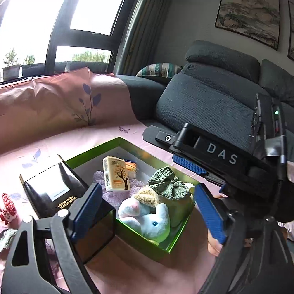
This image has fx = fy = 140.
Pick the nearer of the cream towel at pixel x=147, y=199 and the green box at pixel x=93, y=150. Should be the cream towel.
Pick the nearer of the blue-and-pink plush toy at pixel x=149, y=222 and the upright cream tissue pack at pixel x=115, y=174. Should be the blue-and-pink plush toy.
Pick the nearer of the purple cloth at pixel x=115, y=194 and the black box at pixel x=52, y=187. Should be the black box.
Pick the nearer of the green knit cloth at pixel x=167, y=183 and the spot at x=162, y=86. Should be the green knit cloth at pixel x=167, y=183.
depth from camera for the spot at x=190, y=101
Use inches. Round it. Its depth is about 28 in.
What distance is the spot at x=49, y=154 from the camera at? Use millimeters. It's 357 mm away.
